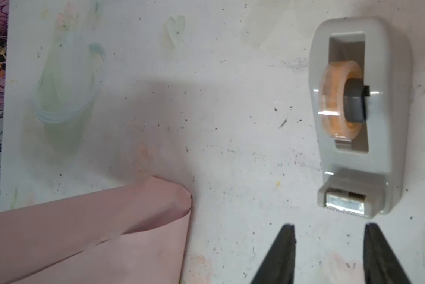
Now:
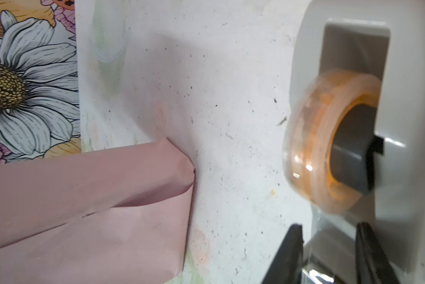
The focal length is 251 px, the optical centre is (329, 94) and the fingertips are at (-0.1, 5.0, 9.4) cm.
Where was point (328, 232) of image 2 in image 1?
[337, 174]
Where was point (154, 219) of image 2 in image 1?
[158, 245]
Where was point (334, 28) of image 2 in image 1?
[333, 40]
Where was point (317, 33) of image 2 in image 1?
[325, 42]
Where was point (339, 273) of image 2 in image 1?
[351, 190]
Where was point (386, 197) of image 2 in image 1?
[373, 123]
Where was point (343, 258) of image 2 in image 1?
[351, 183]
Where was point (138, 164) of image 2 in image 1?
[132, 199]
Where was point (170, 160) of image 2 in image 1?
[166, 190]
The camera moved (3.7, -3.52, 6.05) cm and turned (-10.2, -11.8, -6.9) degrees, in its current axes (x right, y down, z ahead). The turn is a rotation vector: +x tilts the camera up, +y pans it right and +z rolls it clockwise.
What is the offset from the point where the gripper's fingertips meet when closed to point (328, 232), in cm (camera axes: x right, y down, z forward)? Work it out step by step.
In image 1: (337, 174)
Lens distortion: small
Without the rotation = (337, 174) rotated by (10.2, 11.8, 6.9) degrees = (381, 132)
Disparity in y = 132 - 232 = -100 px
Pixels from centre = 132 - 94 = 38 px
Depth = (focal length × move down - pixels from centre × move ahead) / disparity = (251 × (-3.52) - 38 × 6.05) / (-100) = (-883.52 - 229.9) / (-100) = -1113.42 / (-100) = 11.1 cm
Right of the camera ≈ 0.0 cm
Down from the camera ≈ 5.7 cm
Offset = (right, down, depth) - fingertips = (0.0, 5.7, 11.1) - (-0.1, 5.0, 9.4) = (0.1, 0.7, 1.7) cm
Between the fingers? maybe
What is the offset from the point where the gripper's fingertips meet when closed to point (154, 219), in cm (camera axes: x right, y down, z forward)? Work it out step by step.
In image 1: (158, 245)
Lens distortion: small
Without the rotation = (158, 245) rotated by (10.2, 11.8, 6.9) degrees = (223, 163)
Disparity in x = 223 - 154 = 69 px
Pixels from centre = 223 - 329 = -106 px
Depth = (focal length × move right - pixels from centre × move ahead) / disparity = (251 × 3.7 - (-106) × 6.05) / 69 = (928.7 - (-641.3)) / 69 = 1570 / 69 = 22.8 cm
Right of the camera ≈ -15.9 cm
Down from the camera ≈ 10.5 cm
Offset = (right, down, depth) - fingertips = (-15.9, 10.5, 22.8) - (-0.1, 5.0, 9.4) = (-15.8, 5.5, 13.4) cm
Between the fingers? no
